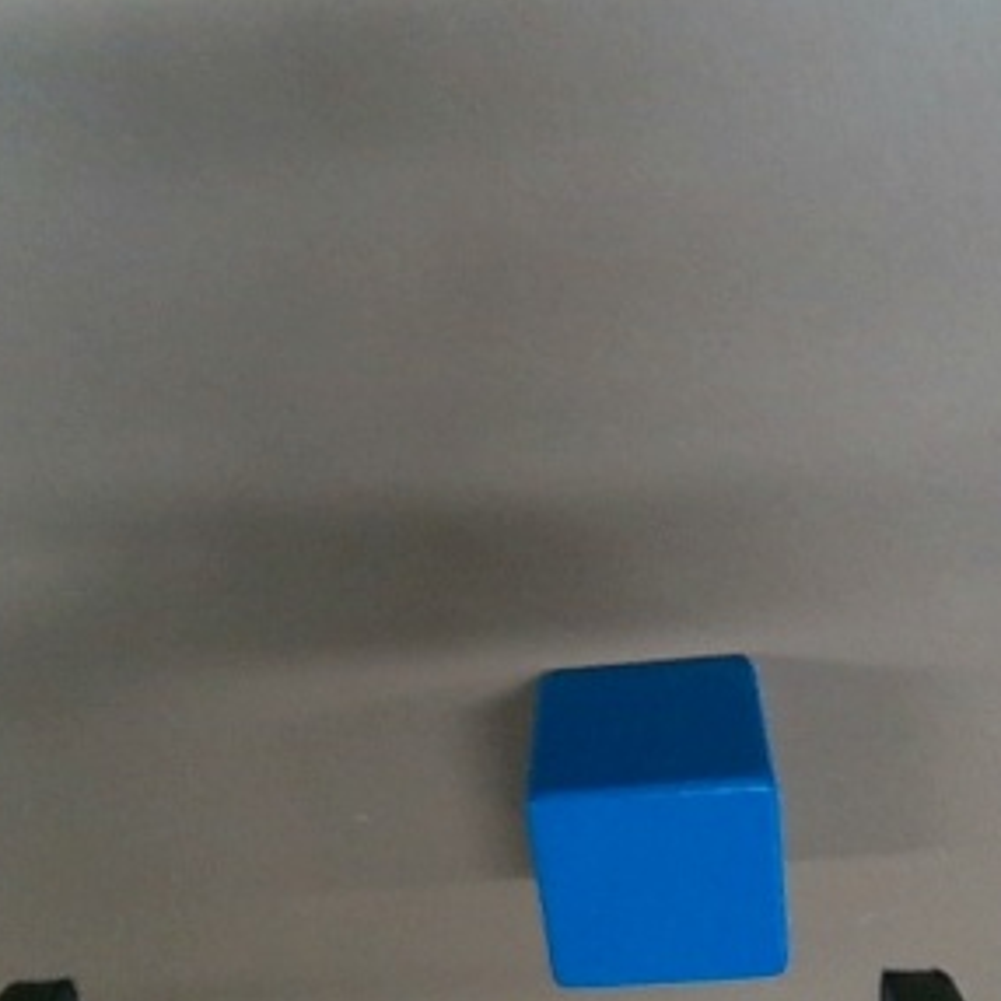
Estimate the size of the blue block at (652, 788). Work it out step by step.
True size: about 6.7 cm
Opposite edges: (643, 662), (667, 980)
Size in the image = sqrt((667 - 643)^2 + (980 - 662)^2) = 319 px
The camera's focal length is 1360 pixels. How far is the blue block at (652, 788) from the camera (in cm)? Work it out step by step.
Depth = focal length * true size / size in the image = 1360 * 6.7 / 319 = 28.6 cm
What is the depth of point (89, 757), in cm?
32.1
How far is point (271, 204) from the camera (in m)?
0.268
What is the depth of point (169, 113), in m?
0.262
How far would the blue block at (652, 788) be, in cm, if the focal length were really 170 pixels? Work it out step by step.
Depth = focal length * true size / size in the image = 170 * 6.7 / 319 = 3.6 cm
